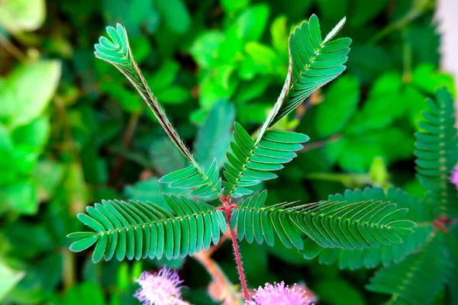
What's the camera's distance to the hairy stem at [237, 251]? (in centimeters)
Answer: Maybe 17.9 centimeters.
